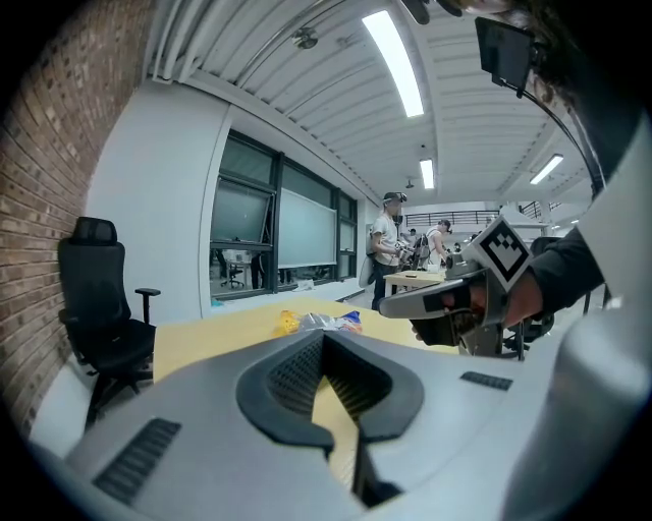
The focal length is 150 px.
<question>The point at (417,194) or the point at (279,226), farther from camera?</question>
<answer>The point at (417,194) is deeper.</answer>
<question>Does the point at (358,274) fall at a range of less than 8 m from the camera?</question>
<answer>yes</answer>
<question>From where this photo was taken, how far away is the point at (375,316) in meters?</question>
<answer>Maybe 0.47 m.</answer>
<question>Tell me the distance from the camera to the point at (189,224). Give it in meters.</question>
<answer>Somewhere near 1.09 m.</answer>
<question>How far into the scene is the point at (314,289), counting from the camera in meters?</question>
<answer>The point at (314,289) sits about 2.66 m away.</answer>
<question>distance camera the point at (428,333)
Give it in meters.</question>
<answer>Close to 0.17 m.</answer>
